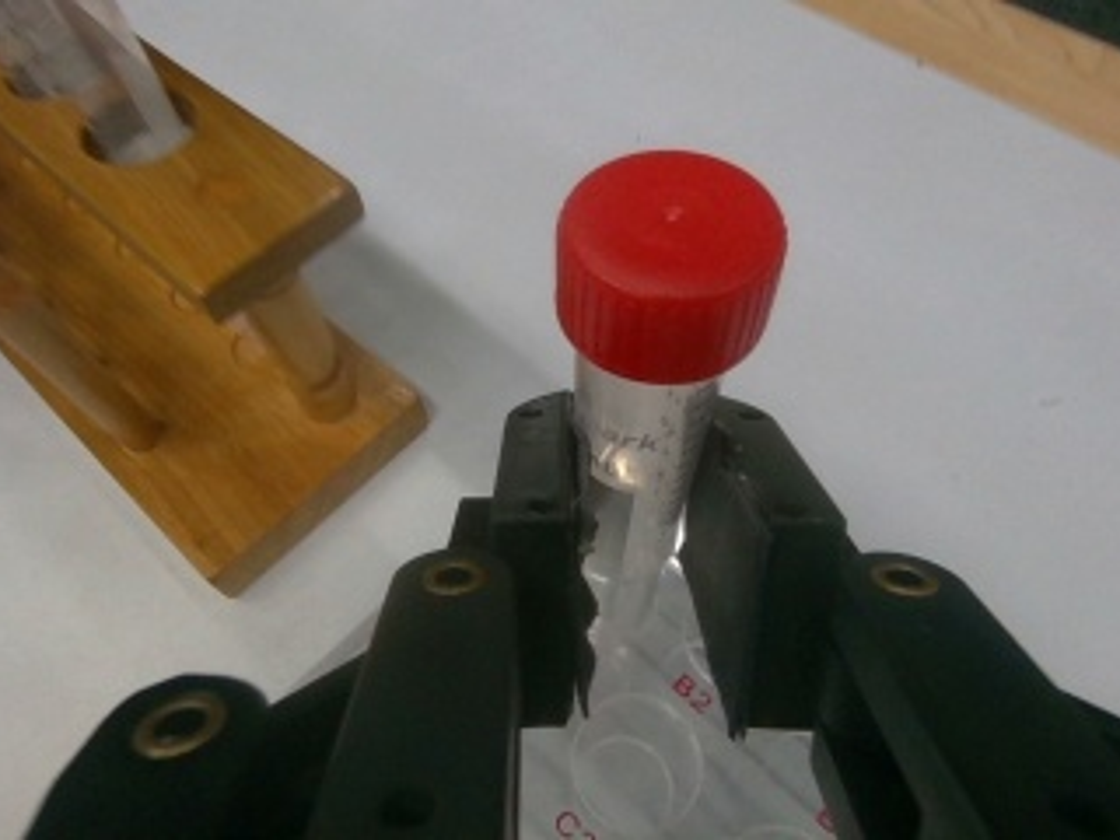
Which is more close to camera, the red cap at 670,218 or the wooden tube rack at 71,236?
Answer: the red cap
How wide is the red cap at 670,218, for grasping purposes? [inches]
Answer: 0.6 inches
